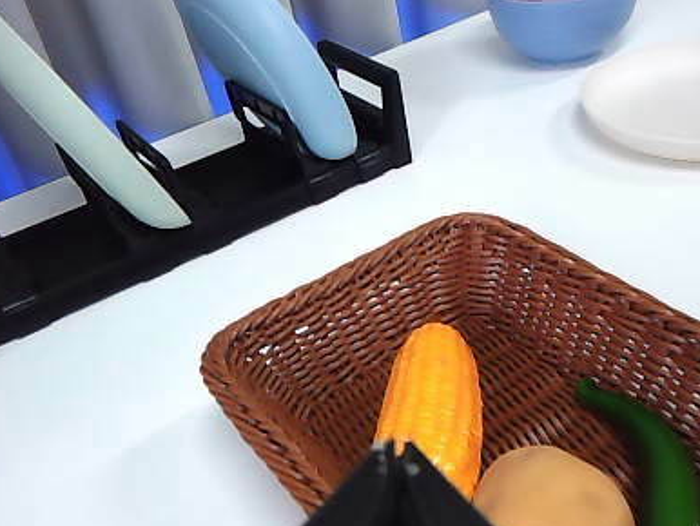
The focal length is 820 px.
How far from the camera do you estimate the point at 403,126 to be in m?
0.677

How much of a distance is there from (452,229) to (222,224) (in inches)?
8.54

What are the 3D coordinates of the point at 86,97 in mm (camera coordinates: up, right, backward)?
(154, -244, -793)

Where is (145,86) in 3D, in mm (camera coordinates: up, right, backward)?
(166, -191, -799)

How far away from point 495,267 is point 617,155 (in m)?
0.234

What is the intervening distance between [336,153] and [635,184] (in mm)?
229

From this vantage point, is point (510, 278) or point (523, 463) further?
point (510, 278)

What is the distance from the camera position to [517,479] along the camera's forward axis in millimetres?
312

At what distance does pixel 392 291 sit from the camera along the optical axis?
47.3cm

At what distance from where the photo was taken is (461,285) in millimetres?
489

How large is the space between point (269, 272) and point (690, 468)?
0.335m

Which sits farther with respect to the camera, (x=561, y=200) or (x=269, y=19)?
(x=561, y=200)

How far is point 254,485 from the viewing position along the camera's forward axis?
1.439ft

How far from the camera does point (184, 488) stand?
44.6 cm

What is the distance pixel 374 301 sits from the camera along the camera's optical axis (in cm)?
46.9

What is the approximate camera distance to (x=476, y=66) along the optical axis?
0.835 metres

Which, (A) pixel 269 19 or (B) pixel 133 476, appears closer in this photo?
(B) pixel 133 476

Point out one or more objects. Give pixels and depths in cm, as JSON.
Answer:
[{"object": "light blue plate", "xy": [260, 38], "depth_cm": 56.8}, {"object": "pale green plate", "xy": [75, 113], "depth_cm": 51.6}]
